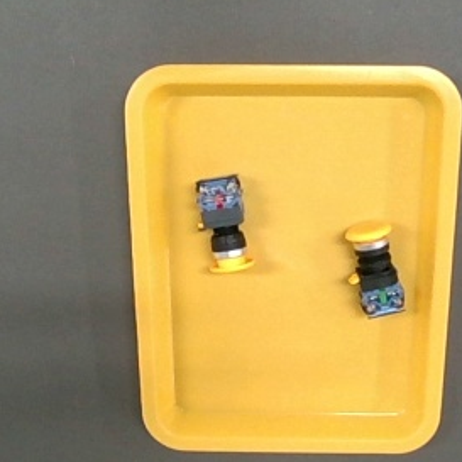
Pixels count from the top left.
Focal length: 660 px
- Does the yellow tray near (261, 359) surpass 100 mm in width? True or false?
- True.
